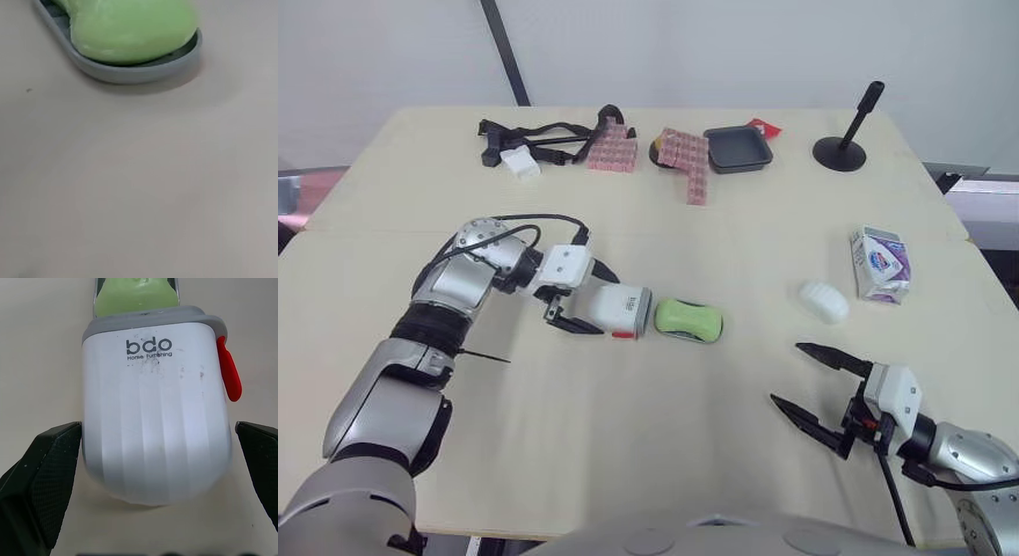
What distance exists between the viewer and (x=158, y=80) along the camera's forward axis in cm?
20.1

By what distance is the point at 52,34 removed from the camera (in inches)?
8.77

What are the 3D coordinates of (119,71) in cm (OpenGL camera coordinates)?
(-0.8, 2.6, -18.9)

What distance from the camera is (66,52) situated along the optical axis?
0.211 metres

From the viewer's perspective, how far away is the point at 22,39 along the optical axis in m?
0.217

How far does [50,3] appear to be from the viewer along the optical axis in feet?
0.744

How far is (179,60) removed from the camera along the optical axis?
0.198 metres

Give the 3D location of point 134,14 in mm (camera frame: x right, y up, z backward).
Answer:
(-2, 47, -187)

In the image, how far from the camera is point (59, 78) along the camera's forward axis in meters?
0.196

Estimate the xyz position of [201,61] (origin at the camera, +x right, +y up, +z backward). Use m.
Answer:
(0.026, 0.033, -0.211)

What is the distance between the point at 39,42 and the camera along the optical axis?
0.216m

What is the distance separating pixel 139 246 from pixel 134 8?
9.5 cm

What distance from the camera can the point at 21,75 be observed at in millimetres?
196
